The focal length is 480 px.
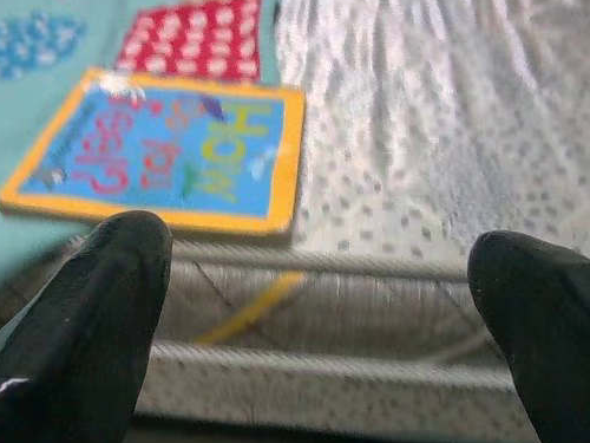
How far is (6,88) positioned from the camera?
1.320ft

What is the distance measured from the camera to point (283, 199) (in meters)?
0.319

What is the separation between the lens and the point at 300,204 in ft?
1.086

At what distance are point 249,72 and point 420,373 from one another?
0.286 m

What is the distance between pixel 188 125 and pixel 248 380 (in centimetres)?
19.4

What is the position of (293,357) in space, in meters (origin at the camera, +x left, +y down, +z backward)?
(0.001, 0.089, -0.317)

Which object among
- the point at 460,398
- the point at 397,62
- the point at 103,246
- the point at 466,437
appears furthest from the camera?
the point at 397,62

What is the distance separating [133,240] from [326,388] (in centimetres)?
28.4

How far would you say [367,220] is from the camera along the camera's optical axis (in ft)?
1.060

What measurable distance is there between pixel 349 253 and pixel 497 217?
0.107m

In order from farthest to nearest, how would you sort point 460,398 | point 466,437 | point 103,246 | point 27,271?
point 466,437
point 460,398
point 27,271
point 103,246

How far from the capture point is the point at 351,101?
41.2 centimetres

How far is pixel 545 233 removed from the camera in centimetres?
31.9

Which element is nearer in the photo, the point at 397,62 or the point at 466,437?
the point at 466,437

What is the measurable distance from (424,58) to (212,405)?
367mm

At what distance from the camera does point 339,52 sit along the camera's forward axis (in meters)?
0.465

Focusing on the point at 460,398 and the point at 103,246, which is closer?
the point at 103,246

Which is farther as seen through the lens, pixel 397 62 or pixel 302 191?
pixel 397 62

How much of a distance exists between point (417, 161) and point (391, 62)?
141 millimetres

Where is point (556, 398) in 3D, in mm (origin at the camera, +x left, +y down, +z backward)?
(-40, 27, -74)

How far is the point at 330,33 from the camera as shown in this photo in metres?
0.489

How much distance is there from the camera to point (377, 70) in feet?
1.460

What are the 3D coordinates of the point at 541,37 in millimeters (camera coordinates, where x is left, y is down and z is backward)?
(-255, -191, -494)
